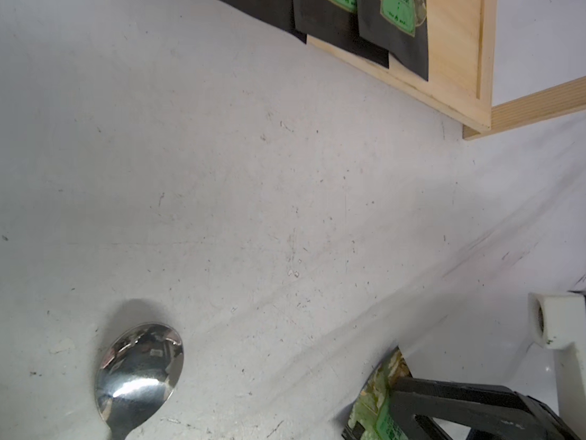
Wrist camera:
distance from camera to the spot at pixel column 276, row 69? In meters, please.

It's roughly 0.218 m from the lens.

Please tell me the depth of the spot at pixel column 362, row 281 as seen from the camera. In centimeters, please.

Around 25.4 cm.

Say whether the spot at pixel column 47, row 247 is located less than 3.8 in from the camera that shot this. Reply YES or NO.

NO

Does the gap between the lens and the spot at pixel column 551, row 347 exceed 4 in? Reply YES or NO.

YES

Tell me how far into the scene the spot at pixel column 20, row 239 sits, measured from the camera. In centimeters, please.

Estimated at 13.5 cm.

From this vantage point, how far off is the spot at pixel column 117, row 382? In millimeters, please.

I'd say 138 mm.

